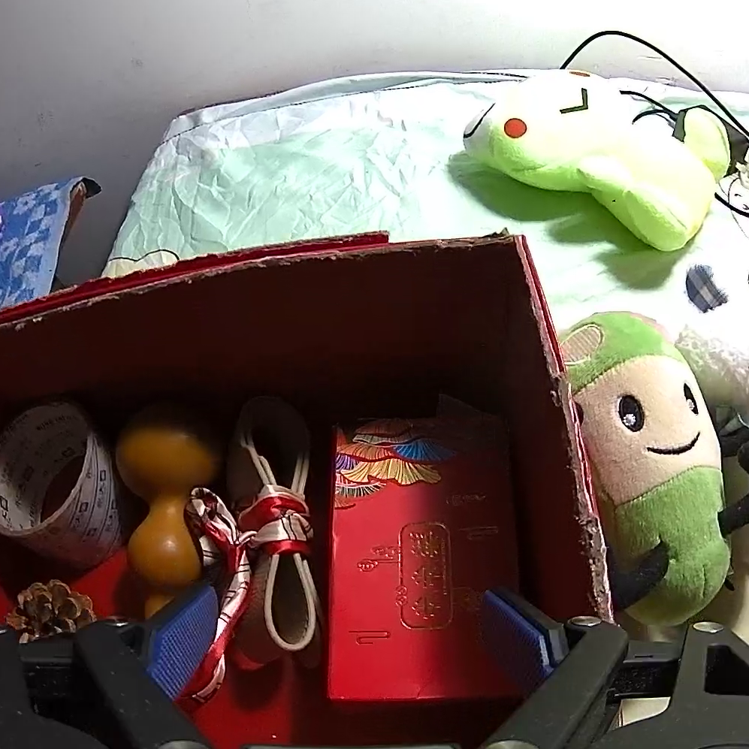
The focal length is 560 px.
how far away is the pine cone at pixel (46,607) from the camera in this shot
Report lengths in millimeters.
249 millimeters
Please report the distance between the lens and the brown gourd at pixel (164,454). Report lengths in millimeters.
268 millimeters
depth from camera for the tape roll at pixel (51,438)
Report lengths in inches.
12 inches
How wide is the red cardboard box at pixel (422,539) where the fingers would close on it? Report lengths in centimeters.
8 centimeters
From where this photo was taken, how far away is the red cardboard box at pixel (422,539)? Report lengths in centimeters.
24 centimeters
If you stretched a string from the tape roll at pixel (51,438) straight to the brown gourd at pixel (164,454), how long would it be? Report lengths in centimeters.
10 centimeters
